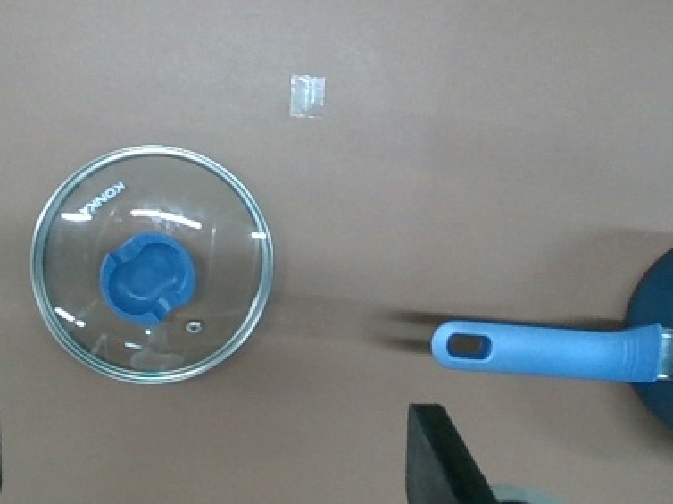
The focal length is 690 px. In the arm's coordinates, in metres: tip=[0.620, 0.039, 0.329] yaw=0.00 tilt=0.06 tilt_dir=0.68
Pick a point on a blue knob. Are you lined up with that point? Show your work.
Blue knob: pixel (147, 272)
Where the gripper would land: (217, 217)
Offset right in the picture ≈ -0.046 m
Offset up in the picture ≈ -0.028 m
Picture right, in the arm's axes = (cos(yaw), sin(yaw)) = (cos(0.00), sin(0.00)) = (1.000, 0.000)
Picture up, in the arm's axes = (-sin(yaw), cos(yaw)) = (0.000, 1.000)
Move = offset right × picture right + offset up × picture up = -0.046 × (1.000, 0.000) + (-0.028) × (0.000, 1.000) = (-0.046, -0.028) m
New position = tip + move = (0.620, 0.039) + (-0.046, -0.028) = (0.574, 0.011) m
Length of the move = √((-0.046)² + (-0.028)²) = 0.054 m
Lined up (within 0.02 m)? 0.054 ≥ 0.02, so no
